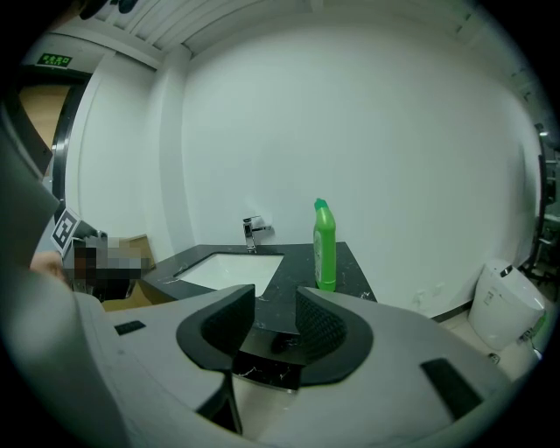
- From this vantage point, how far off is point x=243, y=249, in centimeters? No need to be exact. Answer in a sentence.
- Point x=243, y=249 lies at roughly 75 cm from the camera.
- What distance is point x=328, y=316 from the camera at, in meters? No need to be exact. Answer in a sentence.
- In camera coordinates, point x=328, y=316 has a depth of 0.07 m.
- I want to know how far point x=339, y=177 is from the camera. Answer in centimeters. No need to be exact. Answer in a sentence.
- In camera coordinates, point x=339, y=177 has a depth of 61 cm.
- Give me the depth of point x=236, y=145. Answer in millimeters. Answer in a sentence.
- Relative to the camera, point x=236, y=145 sits at a depth of 720 mm.
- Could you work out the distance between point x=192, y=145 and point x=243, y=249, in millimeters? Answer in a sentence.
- A straight line from point x=192, y=145 to point x=243, y=249 would be 844 mm long.
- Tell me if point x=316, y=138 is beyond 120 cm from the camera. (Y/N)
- N
